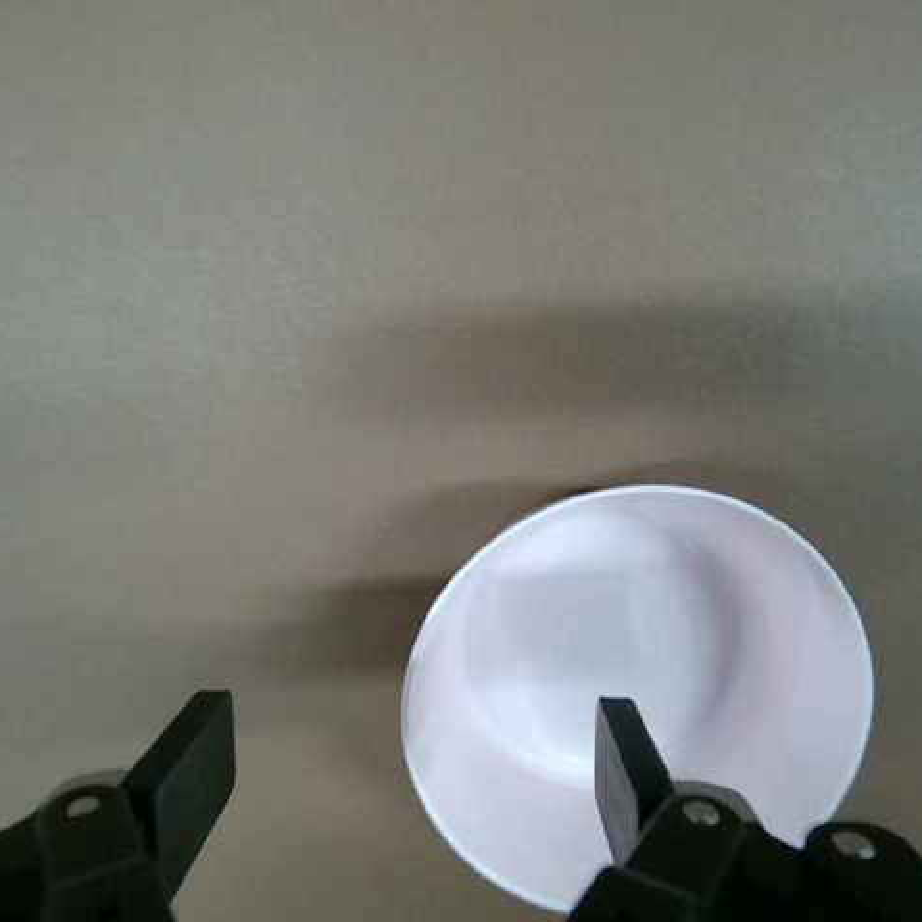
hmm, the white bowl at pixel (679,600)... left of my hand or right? Going by the photo, right.
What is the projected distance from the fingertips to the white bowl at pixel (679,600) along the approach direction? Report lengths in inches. Still 2.2 inches.
